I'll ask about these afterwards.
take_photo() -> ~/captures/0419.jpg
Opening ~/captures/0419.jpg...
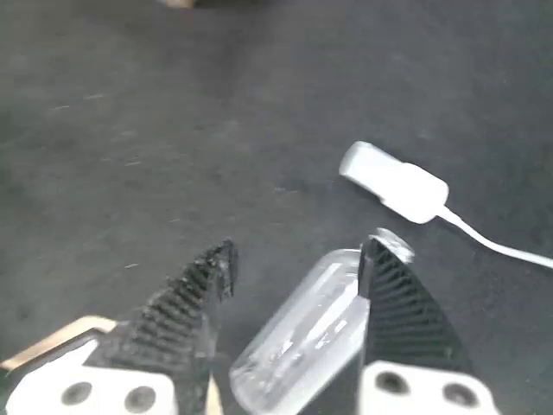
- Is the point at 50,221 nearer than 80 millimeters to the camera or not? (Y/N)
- N
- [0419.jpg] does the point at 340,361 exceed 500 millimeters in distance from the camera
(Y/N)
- N
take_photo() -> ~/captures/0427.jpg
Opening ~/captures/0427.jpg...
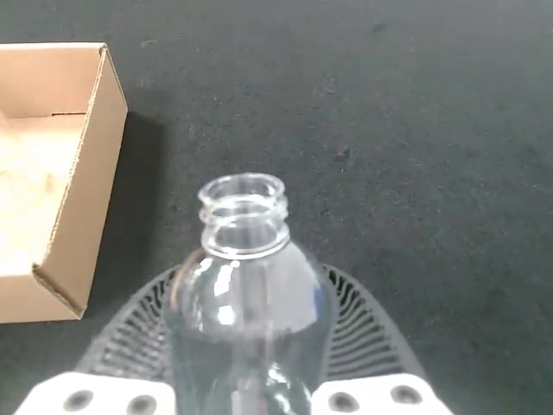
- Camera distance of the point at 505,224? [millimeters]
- about 213 millimeters
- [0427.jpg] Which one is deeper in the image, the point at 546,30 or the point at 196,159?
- the point at 546,30
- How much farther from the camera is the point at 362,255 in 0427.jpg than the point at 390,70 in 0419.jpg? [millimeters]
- 32 millimeters
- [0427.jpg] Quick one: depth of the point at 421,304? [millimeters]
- about 190 millimeters
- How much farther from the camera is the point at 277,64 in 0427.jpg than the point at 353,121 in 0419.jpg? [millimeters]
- 109 millimeters
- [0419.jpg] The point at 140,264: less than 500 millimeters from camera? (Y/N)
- Y
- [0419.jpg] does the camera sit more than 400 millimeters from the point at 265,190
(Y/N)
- N
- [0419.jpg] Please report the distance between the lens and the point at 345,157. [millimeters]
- about 185 millimeters
